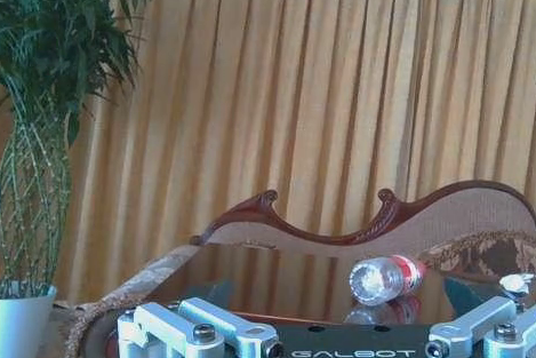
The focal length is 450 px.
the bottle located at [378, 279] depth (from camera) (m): 0.62
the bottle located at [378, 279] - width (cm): 6
